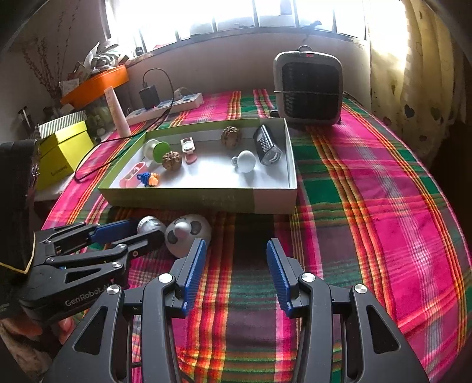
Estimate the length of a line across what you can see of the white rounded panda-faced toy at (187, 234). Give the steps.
Actual size ~ 4.3 cm
Edges: (165, 243), (210, 226)
Size in the image = sqrt((210 - 165)**2 + (243 - 226)**2) = 48 px
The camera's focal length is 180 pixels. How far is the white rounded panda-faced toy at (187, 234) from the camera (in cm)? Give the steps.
Distance from the camera = focal length * actual size / size in the image = 180 * 4.3 / 48 = 16.1 cm
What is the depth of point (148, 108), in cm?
45.1
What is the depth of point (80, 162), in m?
0.343
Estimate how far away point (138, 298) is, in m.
0.065
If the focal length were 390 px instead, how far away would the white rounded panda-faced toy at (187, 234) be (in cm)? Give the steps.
Distance from the camera = focal length * actual size / size in the image = 390 * 4.3 / 48 = 34.9 cm
